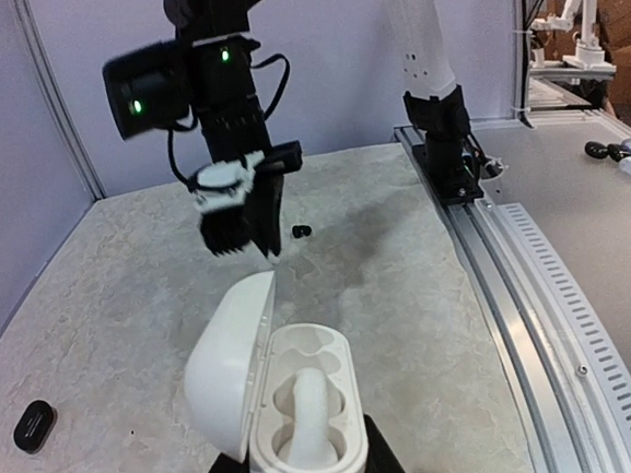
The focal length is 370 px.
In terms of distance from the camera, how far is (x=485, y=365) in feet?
1.012

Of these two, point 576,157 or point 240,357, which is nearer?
point 240,357

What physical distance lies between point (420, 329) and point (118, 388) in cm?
33.4

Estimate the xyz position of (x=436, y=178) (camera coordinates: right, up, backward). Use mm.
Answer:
(191, 91, -560)

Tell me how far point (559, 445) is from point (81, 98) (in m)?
1.001

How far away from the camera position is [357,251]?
0.472 metres

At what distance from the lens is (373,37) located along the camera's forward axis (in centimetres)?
64.7

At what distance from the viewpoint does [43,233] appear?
63.7 cm

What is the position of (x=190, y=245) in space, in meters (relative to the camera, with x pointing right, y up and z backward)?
(-0.192, -0.013, -0.551)

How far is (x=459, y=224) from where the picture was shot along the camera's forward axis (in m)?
0.478

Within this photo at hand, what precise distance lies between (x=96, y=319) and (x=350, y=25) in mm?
667

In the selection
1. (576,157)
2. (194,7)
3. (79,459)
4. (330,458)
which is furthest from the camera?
(576,157)

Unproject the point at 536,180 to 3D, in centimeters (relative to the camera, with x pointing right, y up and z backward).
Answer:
(35.8, 9.1, -52.7)

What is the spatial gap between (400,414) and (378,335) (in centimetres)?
9.0

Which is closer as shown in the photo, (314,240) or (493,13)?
(314,240)

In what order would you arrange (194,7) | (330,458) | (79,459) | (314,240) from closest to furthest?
(330,458) < (194,7) < (79,459) < (314,240)

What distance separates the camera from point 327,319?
0.393 metres

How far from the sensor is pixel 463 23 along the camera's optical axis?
0.617 m

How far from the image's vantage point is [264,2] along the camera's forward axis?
1.981 ft

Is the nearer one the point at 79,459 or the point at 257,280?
the point at 257,280

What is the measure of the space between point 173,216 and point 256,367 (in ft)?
2.011

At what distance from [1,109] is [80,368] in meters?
0.551

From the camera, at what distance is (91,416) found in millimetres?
323
